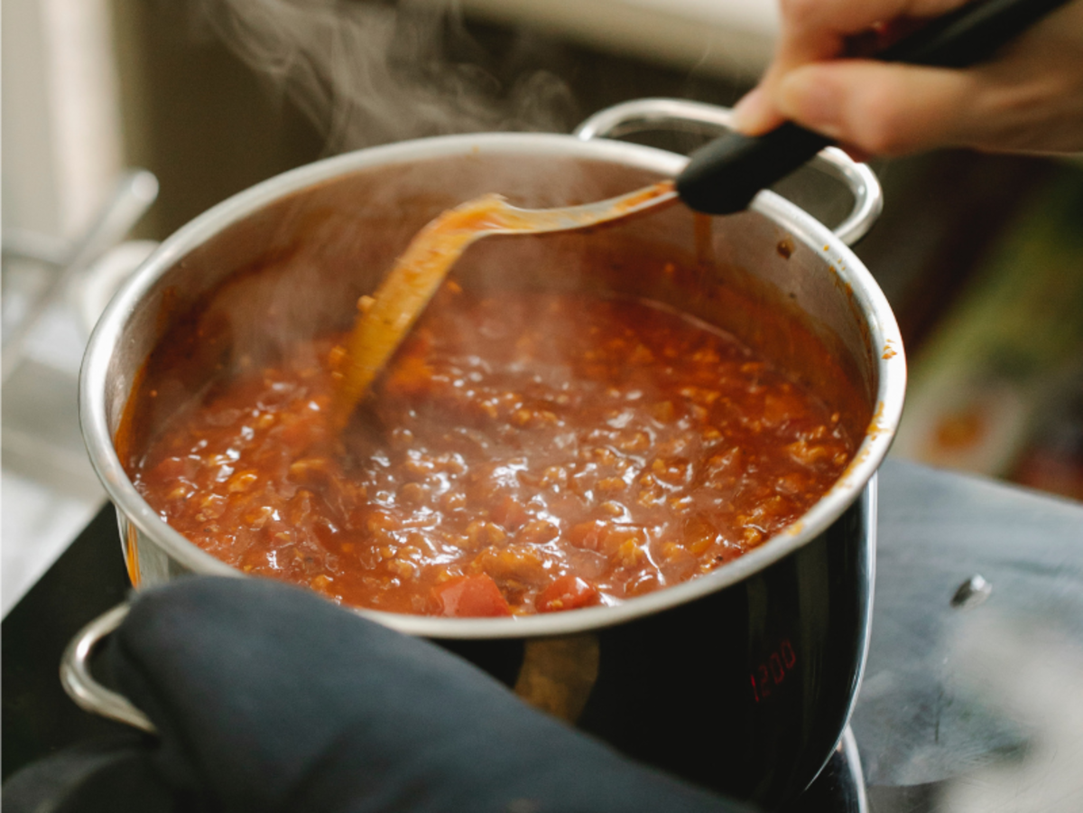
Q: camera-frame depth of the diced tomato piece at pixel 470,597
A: 44 cm
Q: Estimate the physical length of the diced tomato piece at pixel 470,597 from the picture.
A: 2 cm
